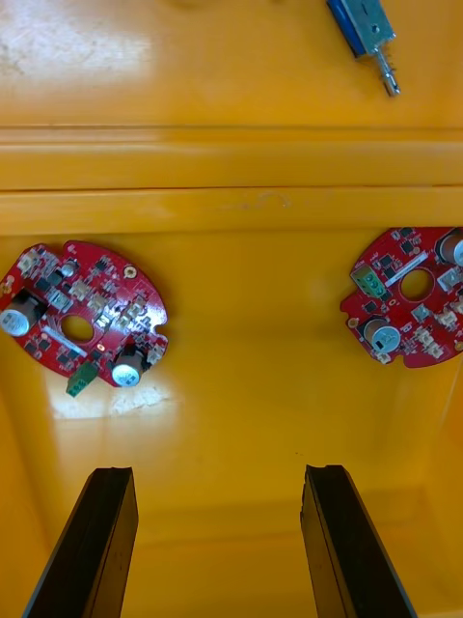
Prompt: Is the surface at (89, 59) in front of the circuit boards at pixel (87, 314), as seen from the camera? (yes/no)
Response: yes

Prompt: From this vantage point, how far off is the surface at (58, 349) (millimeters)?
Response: 220

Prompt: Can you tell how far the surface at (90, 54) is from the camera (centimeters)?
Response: 16.8

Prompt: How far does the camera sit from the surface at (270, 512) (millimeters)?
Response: 300

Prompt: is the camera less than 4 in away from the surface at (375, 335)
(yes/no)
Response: no

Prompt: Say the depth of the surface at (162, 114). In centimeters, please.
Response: 17.9

